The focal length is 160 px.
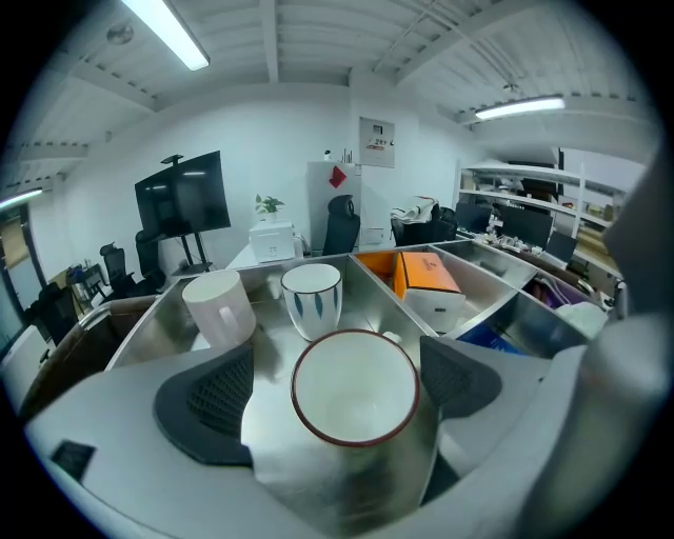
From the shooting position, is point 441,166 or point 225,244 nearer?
point 225,244

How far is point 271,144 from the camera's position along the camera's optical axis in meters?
1.456

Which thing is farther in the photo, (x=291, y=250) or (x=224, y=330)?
(x=291, y=250)

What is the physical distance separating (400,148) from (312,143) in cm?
110.5

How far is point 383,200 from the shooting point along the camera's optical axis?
1.917 meters

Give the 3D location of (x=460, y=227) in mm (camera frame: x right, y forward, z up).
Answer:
(1917, 2128, 617)

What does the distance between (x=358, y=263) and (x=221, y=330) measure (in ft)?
0.721

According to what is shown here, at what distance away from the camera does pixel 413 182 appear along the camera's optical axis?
194.6 cm

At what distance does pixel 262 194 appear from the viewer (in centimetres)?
165.2

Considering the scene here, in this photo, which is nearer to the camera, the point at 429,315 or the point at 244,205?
the point at 429,315

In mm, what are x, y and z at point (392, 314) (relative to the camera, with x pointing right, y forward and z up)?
(63, 180, -56)

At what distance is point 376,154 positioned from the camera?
1.645 m

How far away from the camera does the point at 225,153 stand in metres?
1.356

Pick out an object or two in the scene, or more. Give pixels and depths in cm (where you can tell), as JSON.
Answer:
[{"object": "orange box", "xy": [428, 275], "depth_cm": 22.7}, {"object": "patterned mug", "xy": [314, 299], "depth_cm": 17.4}, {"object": "white mug", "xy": [219, 307], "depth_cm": 15.7}, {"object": "cup", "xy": [355, 386]}]

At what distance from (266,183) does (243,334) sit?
190.8cm

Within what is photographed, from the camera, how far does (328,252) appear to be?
1411 millimetres

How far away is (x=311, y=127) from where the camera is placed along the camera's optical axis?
1472mm

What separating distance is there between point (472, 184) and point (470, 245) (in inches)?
109.58
